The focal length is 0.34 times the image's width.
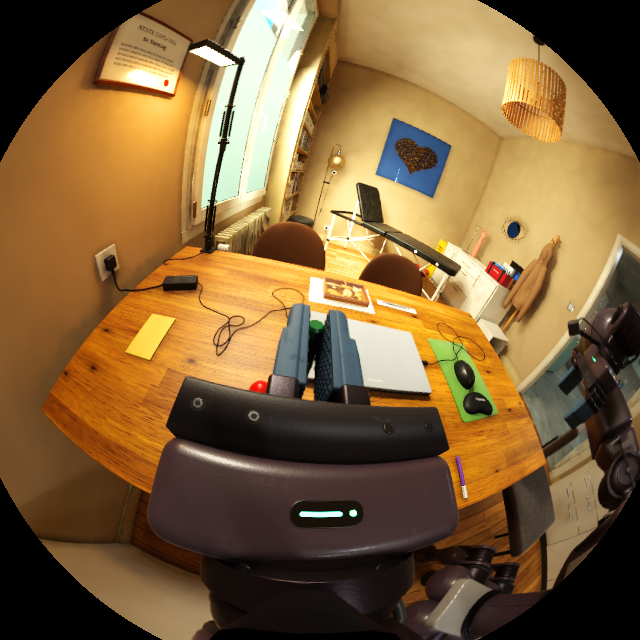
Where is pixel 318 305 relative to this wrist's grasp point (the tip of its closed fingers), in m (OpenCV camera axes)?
(0.000, -0.050, 0.502)

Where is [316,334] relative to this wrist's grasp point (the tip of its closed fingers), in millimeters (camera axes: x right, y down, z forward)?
(2, 1, -13)

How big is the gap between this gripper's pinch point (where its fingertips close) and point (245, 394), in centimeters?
7.4

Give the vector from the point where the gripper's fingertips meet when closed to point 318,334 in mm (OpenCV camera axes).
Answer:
(3, 1, -12)

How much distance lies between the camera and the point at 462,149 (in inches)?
85.61

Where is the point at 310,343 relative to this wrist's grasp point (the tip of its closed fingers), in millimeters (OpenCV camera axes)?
(-1, 7, -8)

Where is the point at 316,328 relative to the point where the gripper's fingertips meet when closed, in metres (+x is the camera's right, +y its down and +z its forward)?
(0.002, -0.002, -0.013)

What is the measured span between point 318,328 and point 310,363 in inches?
1.16

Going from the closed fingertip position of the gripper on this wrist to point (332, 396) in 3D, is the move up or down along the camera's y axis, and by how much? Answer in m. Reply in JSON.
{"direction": "down", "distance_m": 0.024}

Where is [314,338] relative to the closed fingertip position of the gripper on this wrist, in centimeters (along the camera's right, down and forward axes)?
(0.1, 0.4, -1.1)

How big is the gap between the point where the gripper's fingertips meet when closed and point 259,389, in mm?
114

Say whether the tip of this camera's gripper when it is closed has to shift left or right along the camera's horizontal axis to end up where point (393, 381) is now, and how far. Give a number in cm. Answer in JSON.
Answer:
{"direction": "right", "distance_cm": 16.8}

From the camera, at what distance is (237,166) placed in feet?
3.231

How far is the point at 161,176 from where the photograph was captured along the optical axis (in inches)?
19.35

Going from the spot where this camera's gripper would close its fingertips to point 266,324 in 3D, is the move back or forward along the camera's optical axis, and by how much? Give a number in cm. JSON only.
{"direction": "forward", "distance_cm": 38.8}

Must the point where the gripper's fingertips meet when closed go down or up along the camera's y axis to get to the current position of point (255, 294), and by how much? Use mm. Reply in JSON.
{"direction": "up", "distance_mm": 81}

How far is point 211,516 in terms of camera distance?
0.100 ft

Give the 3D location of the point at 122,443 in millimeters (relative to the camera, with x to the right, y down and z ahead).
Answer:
(-330, 206, 206)
